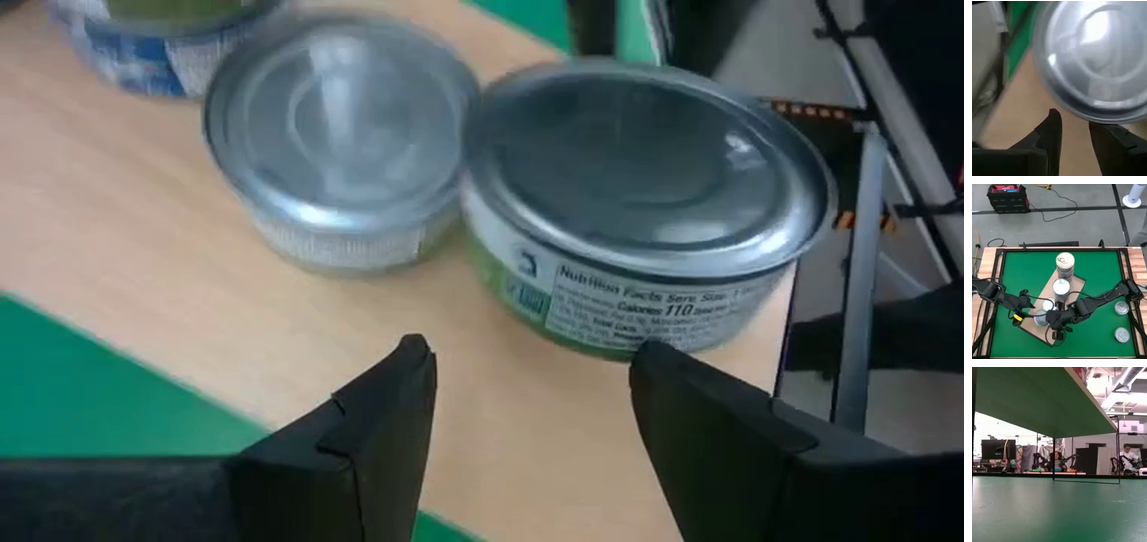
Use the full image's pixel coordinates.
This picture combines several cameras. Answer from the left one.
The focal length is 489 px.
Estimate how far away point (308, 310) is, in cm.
14.9
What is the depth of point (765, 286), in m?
0.098
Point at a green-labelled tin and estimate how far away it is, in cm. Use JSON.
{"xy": [650, 195], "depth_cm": 10.1}
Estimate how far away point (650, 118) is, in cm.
11.5
